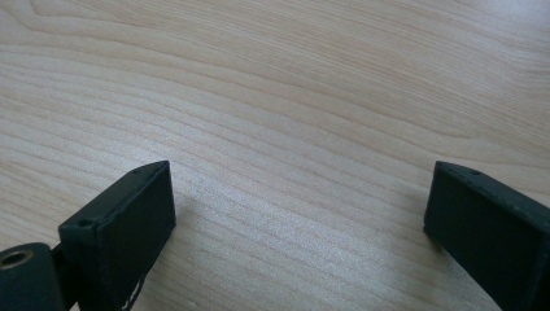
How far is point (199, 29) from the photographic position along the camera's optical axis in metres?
0.145

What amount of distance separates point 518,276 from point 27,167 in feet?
0.515

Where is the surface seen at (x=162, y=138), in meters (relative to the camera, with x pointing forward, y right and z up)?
(0.115, -0.046, 0.007)

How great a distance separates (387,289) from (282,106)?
7.9 centimetres

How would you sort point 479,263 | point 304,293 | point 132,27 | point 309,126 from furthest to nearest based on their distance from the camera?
1. point 132,27
2. point 309,126
3. point 304,293
4. point 479,263

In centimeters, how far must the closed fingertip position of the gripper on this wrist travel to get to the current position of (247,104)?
3.7

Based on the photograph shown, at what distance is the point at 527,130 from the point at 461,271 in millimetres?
70

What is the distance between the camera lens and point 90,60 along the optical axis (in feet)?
0.444

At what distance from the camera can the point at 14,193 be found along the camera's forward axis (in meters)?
0.104

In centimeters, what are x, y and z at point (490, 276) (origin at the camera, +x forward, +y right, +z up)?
(6.5, 5.0, -2.8)

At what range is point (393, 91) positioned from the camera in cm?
12.6

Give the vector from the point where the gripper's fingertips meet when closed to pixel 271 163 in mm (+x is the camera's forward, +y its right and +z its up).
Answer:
(-3, -10, 3)

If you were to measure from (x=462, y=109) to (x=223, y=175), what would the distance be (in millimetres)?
105

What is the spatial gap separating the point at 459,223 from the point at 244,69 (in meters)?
0.104

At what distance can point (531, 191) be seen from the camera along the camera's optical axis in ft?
0.342

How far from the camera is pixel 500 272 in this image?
2.46 inches

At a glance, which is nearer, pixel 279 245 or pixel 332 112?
pixel 279 245

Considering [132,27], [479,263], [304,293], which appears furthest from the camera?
[132,27]

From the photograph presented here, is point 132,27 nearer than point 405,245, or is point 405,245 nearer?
point 405,245

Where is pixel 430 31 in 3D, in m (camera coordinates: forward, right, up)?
(0.144, 0.080, 0.064)

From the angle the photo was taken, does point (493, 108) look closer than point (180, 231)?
No

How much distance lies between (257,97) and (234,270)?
0.071 metres

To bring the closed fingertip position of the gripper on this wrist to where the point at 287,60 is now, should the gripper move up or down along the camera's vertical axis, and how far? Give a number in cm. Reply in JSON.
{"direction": "up", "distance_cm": 5.2}

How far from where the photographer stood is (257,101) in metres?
0.123

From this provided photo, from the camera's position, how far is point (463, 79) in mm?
129

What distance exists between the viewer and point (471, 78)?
0.424 ft

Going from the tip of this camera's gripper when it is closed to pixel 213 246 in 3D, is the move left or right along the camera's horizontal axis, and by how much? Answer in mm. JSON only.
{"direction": "left", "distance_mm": 30}
